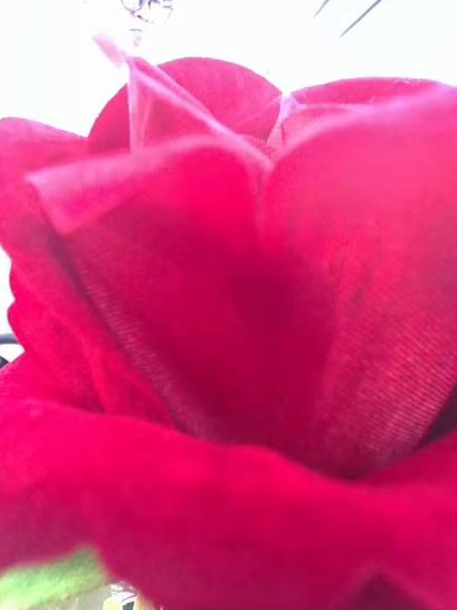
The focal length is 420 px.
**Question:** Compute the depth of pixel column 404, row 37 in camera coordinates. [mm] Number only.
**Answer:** 3428

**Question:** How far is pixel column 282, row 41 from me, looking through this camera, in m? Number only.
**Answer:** 3.688

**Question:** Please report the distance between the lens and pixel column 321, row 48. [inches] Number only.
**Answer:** 145.9

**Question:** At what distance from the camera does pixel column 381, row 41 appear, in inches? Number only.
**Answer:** 139.9

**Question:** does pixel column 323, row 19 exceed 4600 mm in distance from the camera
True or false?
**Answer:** false

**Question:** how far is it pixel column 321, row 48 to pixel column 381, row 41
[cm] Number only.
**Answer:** 49.7

